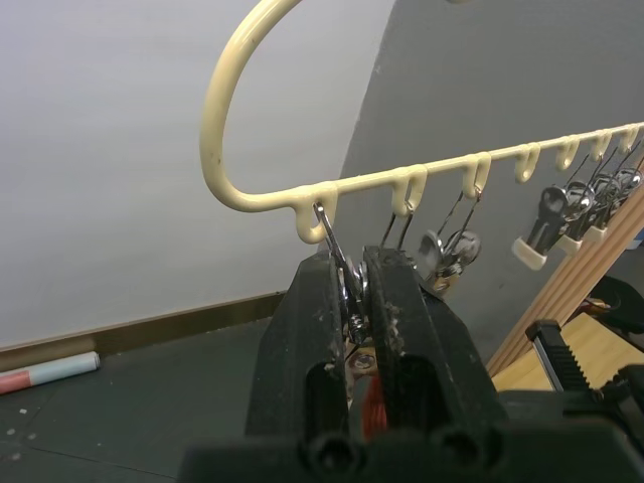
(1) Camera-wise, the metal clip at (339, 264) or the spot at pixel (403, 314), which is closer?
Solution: the spot at pixel (403, 314)
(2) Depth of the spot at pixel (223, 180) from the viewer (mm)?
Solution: ~106 millimetres
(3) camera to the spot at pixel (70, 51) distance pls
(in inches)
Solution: ~24 inches
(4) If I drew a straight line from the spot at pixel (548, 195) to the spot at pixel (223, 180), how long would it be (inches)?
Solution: ~6 inches
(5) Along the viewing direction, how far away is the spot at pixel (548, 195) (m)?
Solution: ~0.20 metres
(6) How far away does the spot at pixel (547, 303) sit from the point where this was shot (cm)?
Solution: ~52 centimetres
